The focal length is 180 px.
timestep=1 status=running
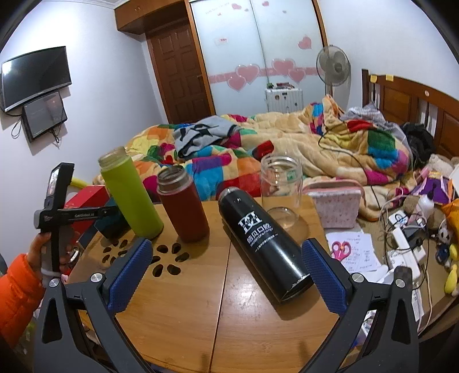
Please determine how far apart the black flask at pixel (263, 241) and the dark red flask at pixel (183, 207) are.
12.8 cm
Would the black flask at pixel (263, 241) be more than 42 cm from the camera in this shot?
Nope
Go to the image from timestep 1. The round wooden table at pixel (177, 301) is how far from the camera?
21.0 cm
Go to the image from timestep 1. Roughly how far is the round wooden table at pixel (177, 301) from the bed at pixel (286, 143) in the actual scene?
57.2 cm
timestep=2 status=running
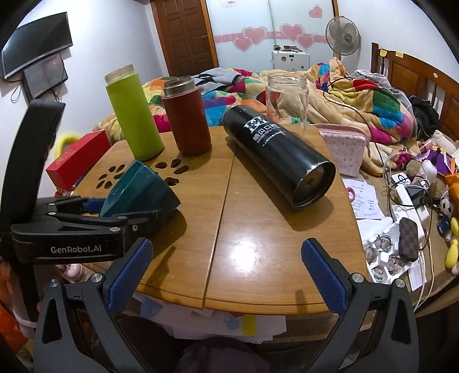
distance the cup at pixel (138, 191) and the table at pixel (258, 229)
12.6 cm
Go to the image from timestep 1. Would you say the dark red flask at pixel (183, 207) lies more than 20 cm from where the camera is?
Yep
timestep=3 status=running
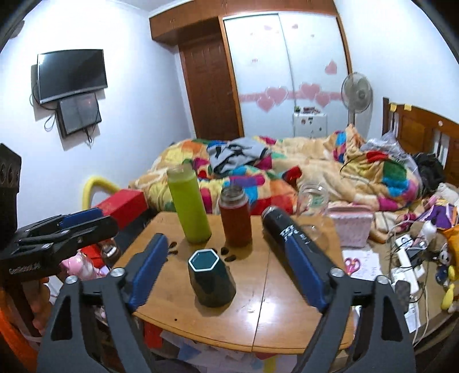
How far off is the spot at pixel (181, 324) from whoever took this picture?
22.7 cm
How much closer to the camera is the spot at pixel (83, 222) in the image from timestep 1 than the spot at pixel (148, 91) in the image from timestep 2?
42.1 cm
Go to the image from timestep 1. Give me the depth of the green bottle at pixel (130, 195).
27.3 cm
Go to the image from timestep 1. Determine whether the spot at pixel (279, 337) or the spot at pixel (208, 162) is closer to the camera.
The spot at pixel (279, 337)
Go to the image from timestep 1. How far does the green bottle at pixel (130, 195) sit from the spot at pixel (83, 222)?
44.5 cm
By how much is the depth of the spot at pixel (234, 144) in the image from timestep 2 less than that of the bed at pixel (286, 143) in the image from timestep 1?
28.6 cm
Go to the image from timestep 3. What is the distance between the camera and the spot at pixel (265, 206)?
63.4 cm
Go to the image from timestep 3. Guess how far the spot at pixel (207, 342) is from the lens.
19.7 cm
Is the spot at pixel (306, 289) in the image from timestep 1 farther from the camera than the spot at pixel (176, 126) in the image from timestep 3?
Nope
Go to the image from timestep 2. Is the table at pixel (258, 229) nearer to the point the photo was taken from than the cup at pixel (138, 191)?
Nope
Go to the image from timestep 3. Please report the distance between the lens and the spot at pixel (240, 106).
208.2 cm
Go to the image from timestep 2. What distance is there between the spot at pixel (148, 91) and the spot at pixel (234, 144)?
96.2 cm
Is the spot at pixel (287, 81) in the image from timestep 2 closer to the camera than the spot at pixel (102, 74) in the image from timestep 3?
Yep
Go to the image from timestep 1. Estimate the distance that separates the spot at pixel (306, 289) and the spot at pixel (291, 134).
68.0 cm
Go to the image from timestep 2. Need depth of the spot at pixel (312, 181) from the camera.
17.3 cm
